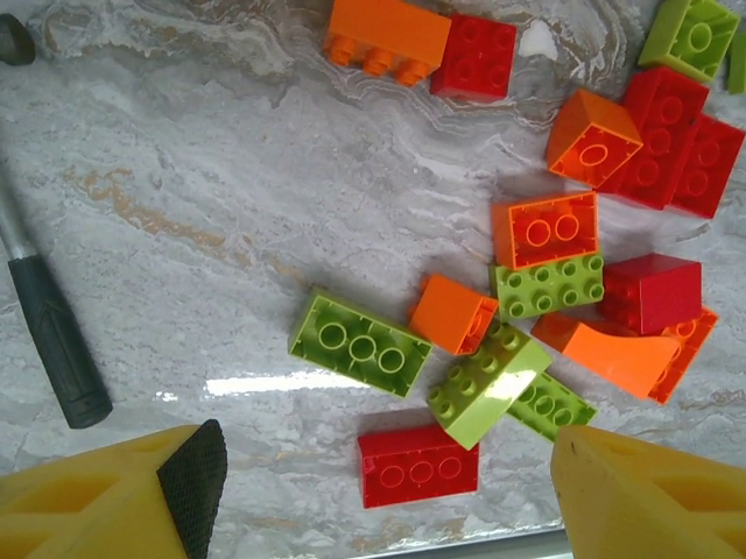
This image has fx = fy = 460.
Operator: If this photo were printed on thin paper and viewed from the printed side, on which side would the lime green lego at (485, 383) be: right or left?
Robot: right
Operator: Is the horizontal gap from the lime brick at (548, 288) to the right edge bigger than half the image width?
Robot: no
